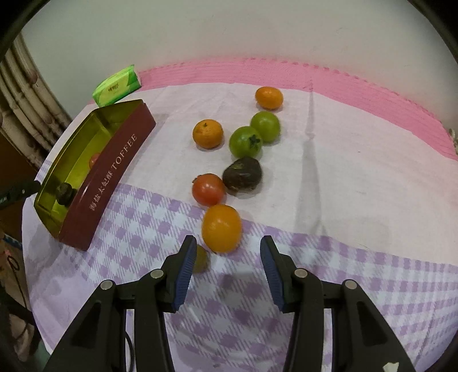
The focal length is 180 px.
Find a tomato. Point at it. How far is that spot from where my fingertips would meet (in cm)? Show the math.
Where the fingertips would meet: pixel (229, 242), depth ≈ 12.9 cm
Tomato: pixel (209, 189), depth ≈ 15.4 cm
Ahead = object depth - fingertip depth = 15.4 - 12.9 = 2.5 cm
Right of the fingertips ≈ -1.8 cm
Down from the fingertips ≈ -4.1 cm
Straight-line distance = √(ahead² + right² + down²) = √(2.5² + (-1.8)² + (-4.1)²) = 5.1 cm
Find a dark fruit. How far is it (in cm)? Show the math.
Position in the image: (244, 174)
Opposite edges: (222, 175), (262, 172)
Size in pixels = √((262 - 222)² + (175 - 172)²) = 40 px
Physical size ≈ 3.6 cm
Distance = focal length · physical size / size in pixels = 180 · 3.6 / 40 = 16.2 cm
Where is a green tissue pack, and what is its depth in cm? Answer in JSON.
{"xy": [124, 81], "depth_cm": 32.3}
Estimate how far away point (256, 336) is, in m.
0.109
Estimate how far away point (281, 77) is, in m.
0.276
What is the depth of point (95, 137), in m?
0.281
